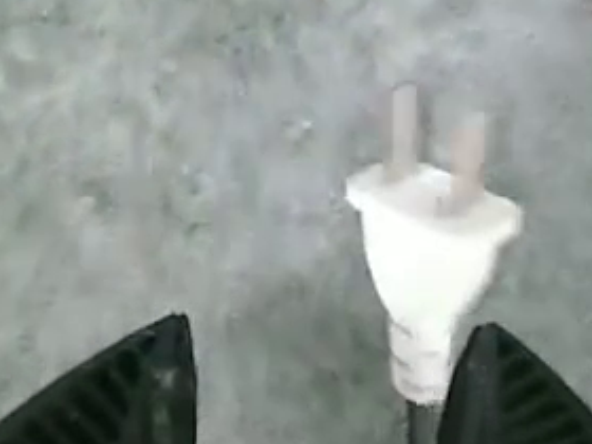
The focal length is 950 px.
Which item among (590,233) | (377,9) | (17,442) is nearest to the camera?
(17,442)

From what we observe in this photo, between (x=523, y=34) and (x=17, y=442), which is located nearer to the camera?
(x=17, y=442)

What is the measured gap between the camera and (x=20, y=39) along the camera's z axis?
0.136 meters

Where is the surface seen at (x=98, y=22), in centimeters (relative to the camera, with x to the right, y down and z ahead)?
(-2.8, -2.9, 13.5)

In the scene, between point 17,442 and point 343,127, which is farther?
point 343,127

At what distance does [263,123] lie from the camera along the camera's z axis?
0.476ft

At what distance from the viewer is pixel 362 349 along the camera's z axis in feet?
0.546

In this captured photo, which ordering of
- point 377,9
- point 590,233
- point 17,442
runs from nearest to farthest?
point 17,442, point 377,9, point 590,233

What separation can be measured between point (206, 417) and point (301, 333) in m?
0.024

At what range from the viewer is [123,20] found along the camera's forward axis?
135mm

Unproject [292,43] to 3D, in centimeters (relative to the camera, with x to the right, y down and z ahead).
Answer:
(0.0, -2.6, 13.9)

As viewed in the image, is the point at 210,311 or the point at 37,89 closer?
the point at 37,89

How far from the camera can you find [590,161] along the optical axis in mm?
153

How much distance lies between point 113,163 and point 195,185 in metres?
0.013

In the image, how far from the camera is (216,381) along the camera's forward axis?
16.7 cm

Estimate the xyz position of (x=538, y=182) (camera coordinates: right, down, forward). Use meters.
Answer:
(0.039, -0.006, 0.154)

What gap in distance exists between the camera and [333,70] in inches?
5.59

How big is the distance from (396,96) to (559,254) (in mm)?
41

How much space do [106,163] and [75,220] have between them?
1.1 centimetres

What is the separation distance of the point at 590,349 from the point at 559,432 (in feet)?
0.217

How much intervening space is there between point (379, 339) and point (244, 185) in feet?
0.125

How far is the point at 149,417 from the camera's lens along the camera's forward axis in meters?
0.115

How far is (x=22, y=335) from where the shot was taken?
6.25 inches
